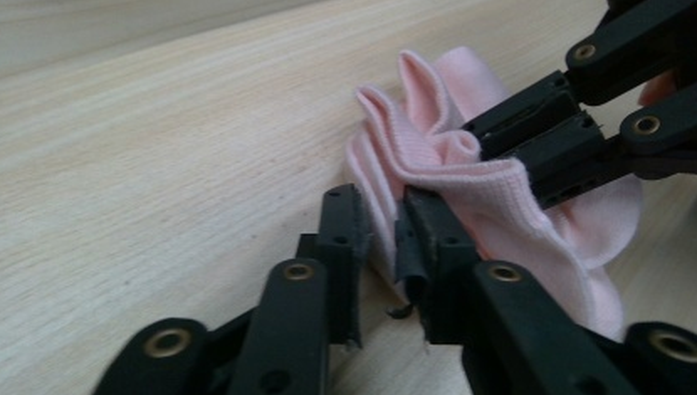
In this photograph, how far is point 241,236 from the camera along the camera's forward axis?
107mm

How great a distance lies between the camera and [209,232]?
0.10 m

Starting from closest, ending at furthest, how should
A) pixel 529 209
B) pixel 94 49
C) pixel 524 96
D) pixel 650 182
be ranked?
pixel 529 209
pixel 524 96
pixel 94 49
pixel 650 182

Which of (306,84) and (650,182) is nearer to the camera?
(306,84)

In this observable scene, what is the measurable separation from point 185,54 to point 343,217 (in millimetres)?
105

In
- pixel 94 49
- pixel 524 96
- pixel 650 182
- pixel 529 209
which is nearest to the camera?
pixel 529 209

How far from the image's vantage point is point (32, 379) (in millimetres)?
79

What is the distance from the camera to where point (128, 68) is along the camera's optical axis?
0.425 feet

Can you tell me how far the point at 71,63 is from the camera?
12.5cm

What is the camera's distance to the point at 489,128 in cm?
10.4

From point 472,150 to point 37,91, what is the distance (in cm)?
13.6

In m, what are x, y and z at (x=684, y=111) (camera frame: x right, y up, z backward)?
(0.075, 0.019, -0.081)

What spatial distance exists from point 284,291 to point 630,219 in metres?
0.10

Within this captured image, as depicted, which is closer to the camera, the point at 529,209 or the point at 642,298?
the point at 529,209

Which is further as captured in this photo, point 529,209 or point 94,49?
point 94,49

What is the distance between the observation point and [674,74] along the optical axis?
104mm

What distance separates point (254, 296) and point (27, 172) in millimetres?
73

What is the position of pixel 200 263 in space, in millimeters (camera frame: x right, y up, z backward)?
(-41, -18, -100)

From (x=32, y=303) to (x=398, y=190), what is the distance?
9.3 cm

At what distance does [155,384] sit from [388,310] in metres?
0.07

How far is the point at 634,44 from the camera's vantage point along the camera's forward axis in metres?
0.10

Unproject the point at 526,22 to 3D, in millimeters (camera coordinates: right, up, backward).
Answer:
(108, 106, -221)

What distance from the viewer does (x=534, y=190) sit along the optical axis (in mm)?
103
